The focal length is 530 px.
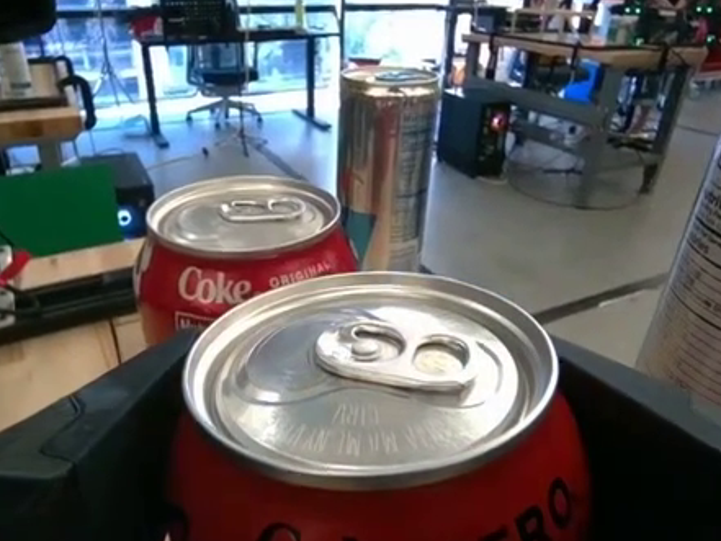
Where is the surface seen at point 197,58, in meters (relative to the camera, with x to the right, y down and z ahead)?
(-1.227, -1.591, 3.862)

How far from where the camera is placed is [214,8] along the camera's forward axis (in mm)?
3623

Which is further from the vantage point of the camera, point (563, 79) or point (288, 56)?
point (288, 56)

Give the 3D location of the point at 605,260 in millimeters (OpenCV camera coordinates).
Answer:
(1151, -47, 2574)

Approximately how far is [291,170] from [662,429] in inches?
137.69

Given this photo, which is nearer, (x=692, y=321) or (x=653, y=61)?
(x=692, y=321)

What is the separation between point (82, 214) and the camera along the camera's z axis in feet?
4.702

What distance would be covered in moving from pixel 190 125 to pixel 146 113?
37.6cm

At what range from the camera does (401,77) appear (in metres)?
0.283

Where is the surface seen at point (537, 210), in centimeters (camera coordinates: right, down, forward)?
(101.0, -35.0, 312.2)

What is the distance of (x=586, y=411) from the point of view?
8.5 cm

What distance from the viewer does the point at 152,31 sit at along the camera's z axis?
3608mm

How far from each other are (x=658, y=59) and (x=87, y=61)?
3662 mm

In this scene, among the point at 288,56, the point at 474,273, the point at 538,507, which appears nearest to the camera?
the point at 538,507

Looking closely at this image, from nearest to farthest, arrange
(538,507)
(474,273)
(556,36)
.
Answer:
(538,507)
(474,273)
(556,36)

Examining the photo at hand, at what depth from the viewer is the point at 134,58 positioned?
3807mm

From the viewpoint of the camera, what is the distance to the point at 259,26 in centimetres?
387.1

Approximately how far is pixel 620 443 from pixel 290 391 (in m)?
0.048

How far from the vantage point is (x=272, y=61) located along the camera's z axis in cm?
428.5

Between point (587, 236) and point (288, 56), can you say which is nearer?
point (587, 236)

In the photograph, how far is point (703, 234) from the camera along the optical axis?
13.9 cm

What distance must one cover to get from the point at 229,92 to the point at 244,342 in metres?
4.340
